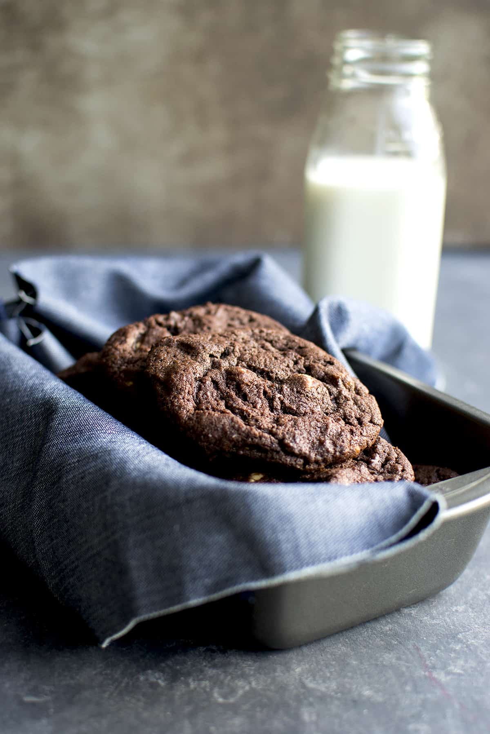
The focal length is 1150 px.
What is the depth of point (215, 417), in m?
0.375
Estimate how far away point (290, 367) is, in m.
0.409
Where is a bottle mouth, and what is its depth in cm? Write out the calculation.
Location: (378, 58)
Edges: (332, 58), (430, 58)
Size in the image = 430 - 332 = 98 px
Physical size ≈ 4.8 cm
Depth = focal length × physical size / size in the image = 1150 × 4.8 / 98 = 56.3 cm
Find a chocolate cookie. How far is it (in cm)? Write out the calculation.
Location: (263, 397)
Edges: (146, 366), (380, 428)
Size in the image = √((380 - 146)² + (428 - 366)²) = 242 px
Physical size ≈ 8.2 cm
Depth = focal length × physical size / size in the image = 1150 × 8.2 / 242 = 39.0 cm
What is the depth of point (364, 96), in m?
0.571
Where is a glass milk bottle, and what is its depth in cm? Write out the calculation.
Location: (376, 180)
Edges: (374, 33), (380, 306)
Size in the image = √((380 - 374)² + (306 - 33)²) = 273 px
Physical size ≈ 13.5 cm
Depth = focal length × physical size / size in the image = 1150 × 13.5 / 273 = 56.9 cm
